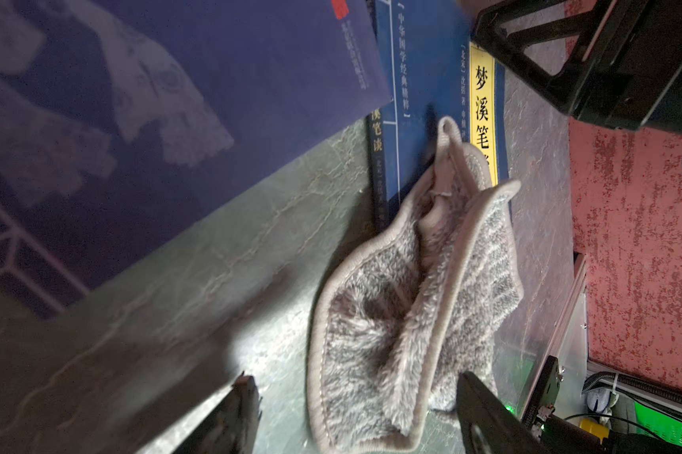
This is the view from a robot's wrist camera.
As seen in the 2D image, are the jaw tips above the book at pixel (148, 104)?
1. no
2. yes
1
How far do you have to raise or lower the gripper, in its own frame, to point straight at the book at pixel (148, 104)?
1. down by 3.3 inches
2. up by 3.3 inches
2
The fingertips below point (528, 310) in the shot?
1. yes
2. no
1
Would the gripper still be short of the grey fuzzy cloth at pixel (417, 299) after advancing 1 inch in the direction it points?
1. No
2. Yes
2
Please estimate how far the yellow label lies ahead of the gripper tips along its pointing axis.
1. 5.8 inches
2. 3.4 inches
1
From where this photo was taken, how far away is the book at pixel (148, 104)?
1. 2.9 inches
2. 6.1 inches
1
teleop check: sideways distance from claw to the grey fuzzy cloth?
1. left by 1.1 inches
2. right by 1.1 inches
2
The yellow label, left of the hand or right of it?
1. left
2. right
2
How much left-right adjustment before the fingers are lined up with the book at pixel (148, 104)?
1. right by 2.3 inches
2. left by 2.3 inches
2
